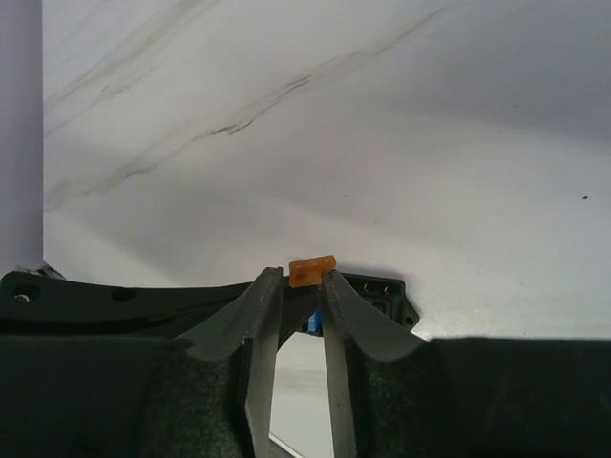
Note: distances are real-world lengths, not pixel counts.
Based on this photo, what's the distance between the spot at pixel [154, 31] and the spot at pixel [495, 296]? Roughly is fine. 398 mm
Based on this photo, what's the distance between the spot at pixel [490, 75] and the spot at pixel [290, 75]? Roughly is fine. 147 mm
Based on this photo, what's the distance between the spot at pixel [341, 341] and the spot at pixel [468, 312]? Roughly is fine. 180 mm
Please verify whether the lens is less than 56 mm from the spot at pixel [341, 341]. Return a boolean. false
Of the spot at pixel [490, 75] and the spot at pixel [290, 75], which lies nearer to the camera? the spot at pixel [490, 75]
